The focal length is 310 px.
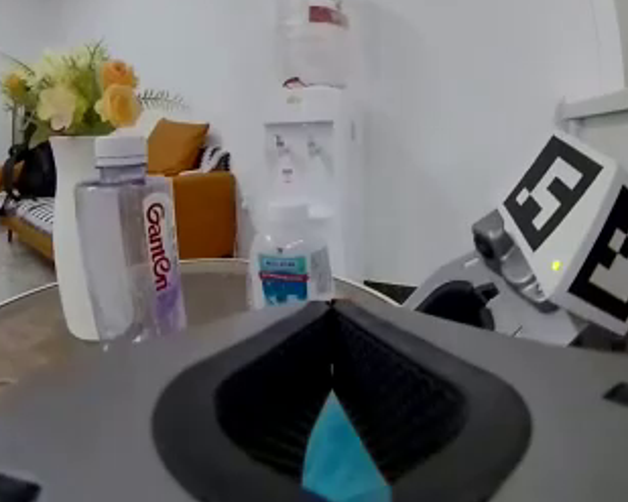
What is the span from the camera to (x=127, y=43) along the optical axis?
1569mm

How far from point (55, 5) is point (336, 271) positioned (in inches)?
146.45

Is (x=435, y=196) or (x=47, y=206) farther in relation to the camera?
(x=47, y=206)

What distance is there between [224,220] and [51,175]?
1.149 meters

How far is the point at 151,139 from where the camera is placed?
4.850ft

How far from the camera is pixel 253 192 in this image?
4.717 feet

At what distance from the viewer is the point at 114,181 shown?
0.531 feet

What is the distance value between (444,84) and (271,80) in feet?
2.485

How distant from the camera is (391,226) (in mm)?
1211

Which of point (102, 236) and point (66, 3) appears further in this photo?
point (66, 3)

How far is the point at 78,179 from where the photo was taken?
0.969ft

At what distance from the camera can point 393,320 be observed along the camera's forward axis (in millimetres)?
103

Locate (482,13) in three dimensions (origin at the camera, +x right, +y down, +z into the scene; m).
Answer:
(0.625, -0.813, 0.780)

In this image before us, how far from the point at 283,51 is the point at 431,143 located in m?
0.641

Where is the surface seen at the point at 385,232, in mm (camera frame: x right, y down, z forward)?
(284, -66, 1230)

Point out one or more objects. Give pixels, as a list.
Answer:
- blue trash [340,466]

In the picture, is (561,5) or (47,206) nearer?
(561,5)

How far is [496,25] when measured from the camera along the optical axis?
2.555 feet
